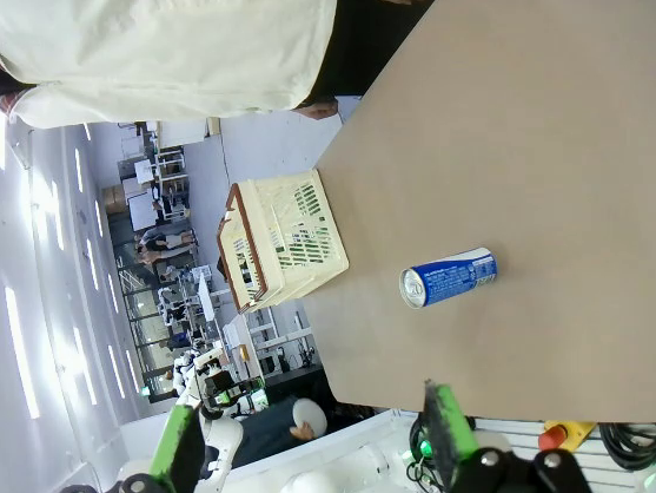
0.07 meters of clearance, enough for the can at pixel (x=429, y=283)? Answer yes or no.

Yes.

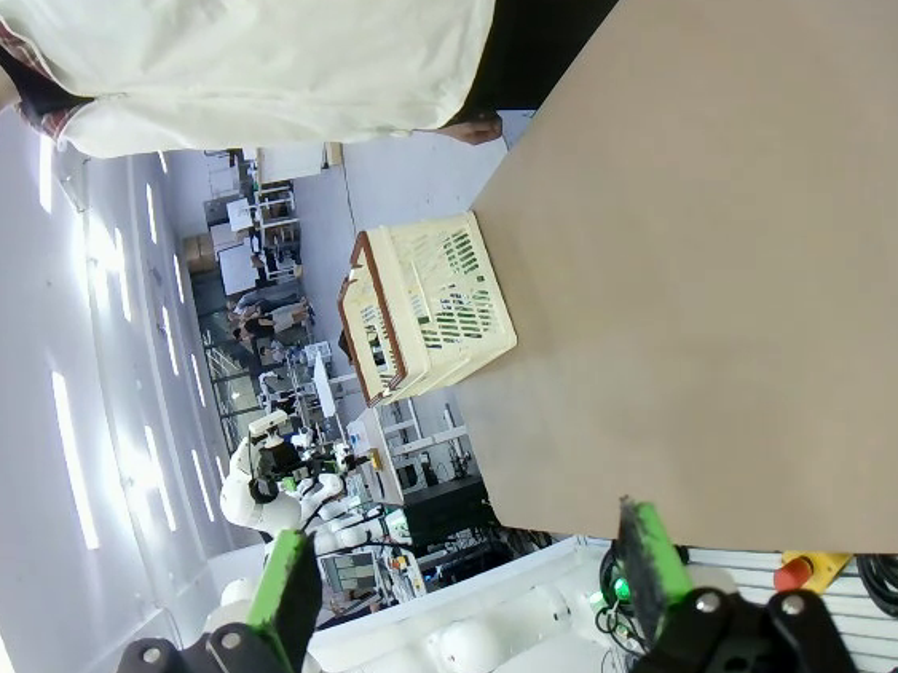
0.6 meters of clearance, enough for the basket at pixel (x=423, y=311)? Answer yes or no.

Yes.

